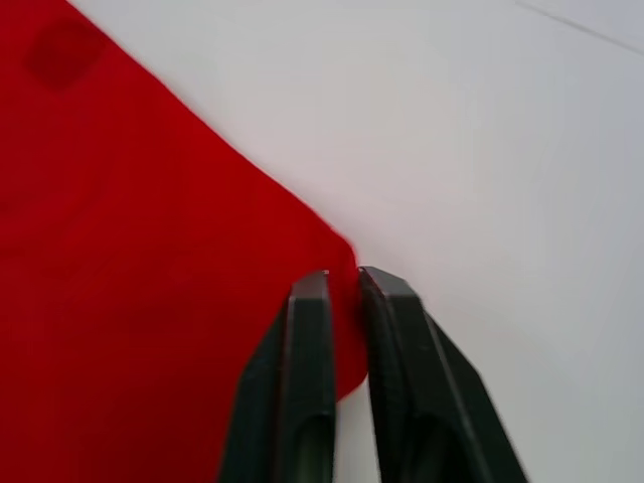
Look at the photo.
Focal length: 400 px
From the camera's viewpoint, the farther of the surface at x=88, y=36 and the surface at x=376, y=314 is the surface at x=88, y=36.
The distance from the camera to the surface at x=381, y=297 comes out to 7.8 cm.
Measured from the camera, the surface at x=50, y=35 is 18.3 cm away.
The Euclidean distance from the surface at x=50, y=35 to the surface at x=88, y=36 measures 1.8 cm.
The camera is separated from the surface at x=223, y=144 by 14.7 cm.
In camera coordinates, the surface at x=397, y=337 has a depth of 6.7 cm.
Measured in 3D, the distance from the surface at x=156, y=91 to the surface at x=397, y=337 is 15.0 cm.
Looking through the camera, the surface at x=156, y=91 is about 16.5 cm away.
